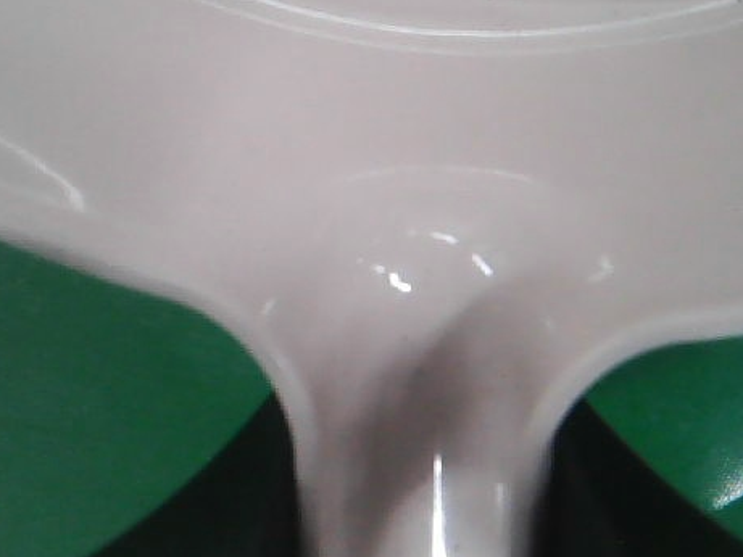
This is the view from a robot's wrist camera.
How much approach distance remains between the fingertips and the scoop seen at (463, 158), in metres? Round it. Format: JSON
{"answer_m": 0.01}

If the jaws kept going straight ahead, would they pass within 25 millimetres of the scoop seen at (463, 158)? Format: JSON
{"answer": false}

